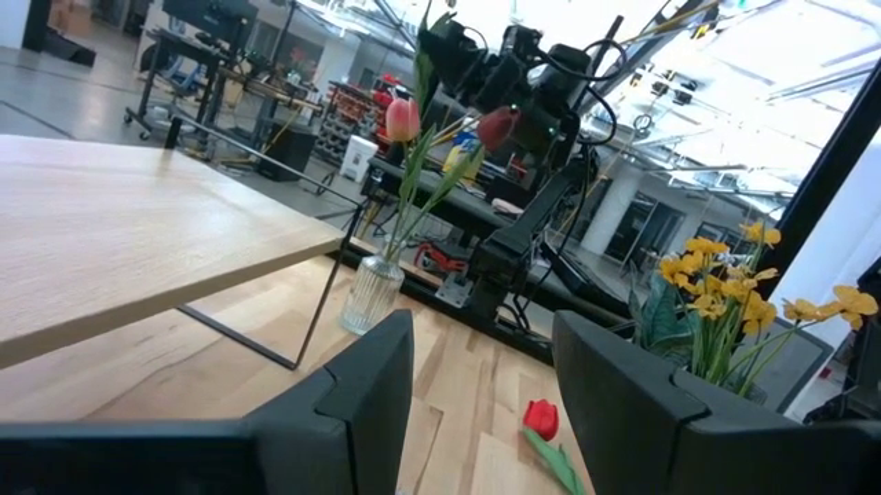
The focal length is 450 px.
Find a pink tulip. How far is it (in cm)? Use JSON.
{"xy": [401, 118], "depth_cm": 56.7}
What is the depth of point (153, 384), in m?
0.339
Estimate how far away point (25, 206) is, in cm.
22.0
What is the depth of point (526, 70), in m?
0.516
